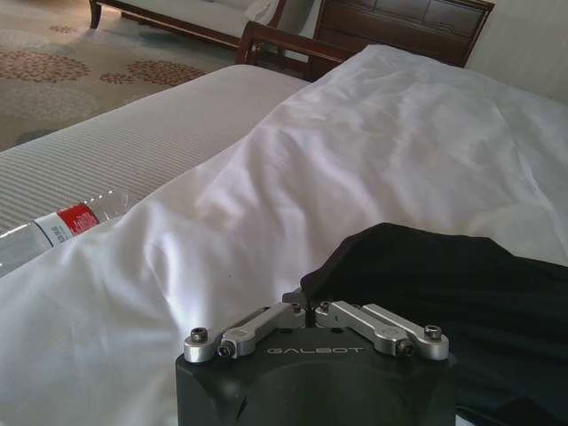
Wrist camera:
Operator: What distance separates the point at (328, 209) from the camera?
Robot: about 35.3 cm
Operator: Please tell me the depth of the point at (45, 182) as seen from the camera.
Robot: about 55.0 cm
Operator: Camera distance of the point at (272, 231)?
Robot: about 29.3 cm
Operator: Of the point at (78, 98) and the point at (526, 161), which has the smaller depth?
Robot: the point at (526, 161)
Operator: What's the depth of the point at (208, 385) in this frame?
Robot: about 10.9 cm
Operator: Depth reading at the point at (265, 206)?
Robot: about 31.1 cm
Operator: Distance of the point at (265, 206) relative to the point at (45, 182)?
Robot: about 43.7 cm
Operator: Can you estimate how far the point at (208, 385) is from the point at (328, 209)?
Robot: about 26.0 cm
